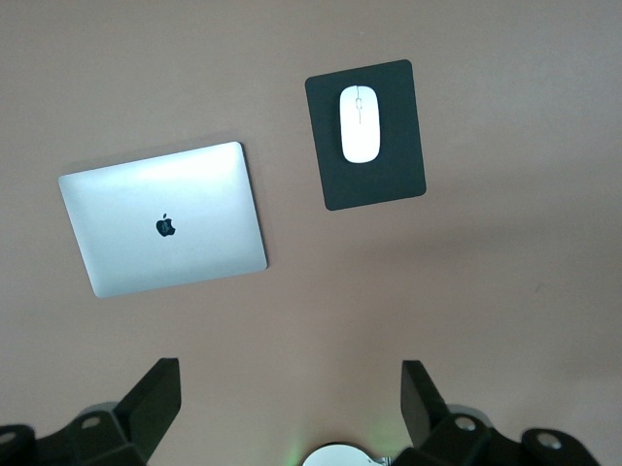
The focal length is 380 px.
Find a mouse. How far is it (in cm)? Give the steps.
Location: (360, 116)
Edges: (357, 85), (362, 163)
Apparent size = sqrt((362 - 357)**2 + (163 - 85)**2) = 78 px
Real size ~ 11.3 cm
Distance from the camera = focal length * real size / apparent size = 380 * 11.3 / 78 = 55.1 cm
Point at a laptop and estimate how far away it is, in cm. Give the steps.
Location: (167, 220)
Edges: (77, 239), (254, 204)
Apparent size = sqrt((254 - 77)**2 + (239 - 204)**2) = 180 px
Real size ~ 30.7 cm
Distance from the camera = focal length * real size / apparent size = 380 * 30.7 / 180 = 64.8 cm
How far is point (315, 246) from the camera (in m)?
0.631
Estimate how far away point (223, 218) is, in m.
0.615
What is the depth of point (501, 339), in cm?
66.4
